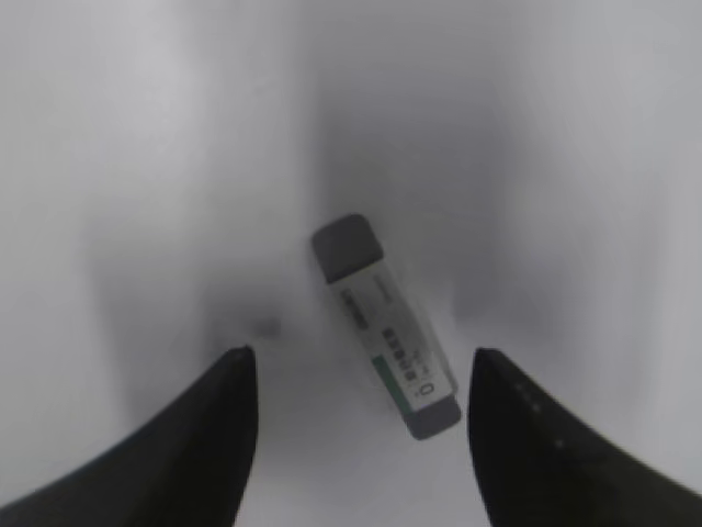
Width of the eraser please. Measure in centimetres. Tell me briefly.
Somewhere near 1.6 cm.
